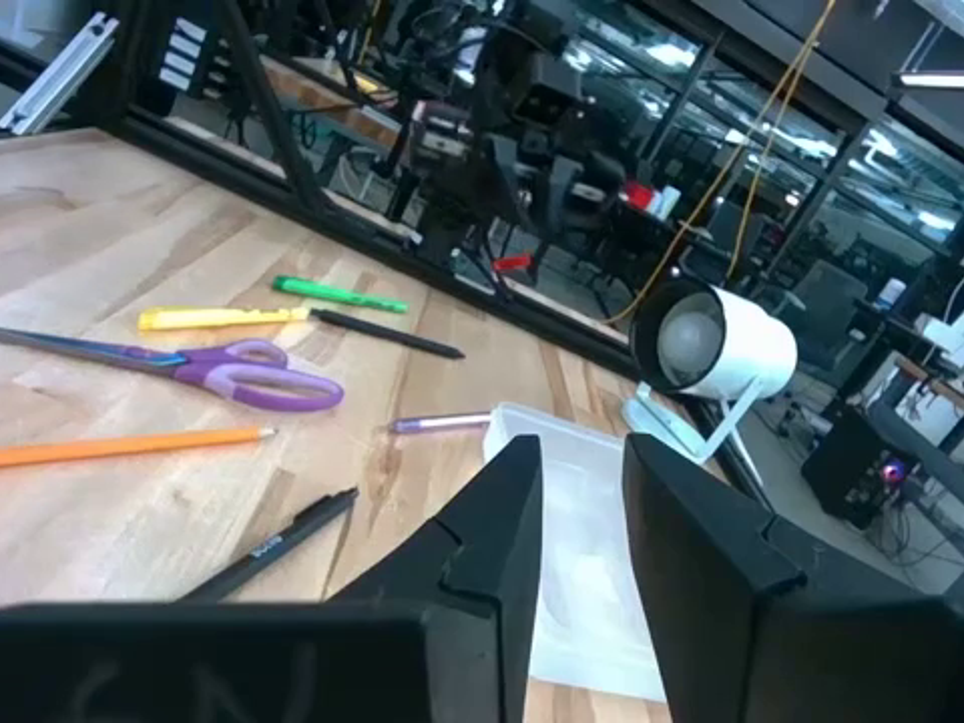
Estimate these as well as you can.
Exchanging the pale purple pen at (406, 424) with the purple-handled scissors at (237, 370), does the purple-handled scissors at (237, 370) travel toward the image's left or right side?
right
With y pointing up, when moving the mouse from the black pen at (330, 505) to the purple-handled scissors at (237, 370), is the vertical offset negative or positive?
positive
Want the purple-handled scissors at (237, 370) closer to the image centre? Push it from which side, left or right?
left
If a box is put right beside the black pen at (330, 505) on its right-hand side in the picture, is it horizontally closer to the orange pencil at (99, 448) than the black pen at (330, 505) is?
no
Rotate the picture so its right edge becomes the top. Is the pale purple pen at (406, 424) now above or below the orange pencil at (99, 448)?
above
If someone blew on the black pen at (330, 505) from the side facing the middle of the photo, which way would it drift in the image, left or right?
left
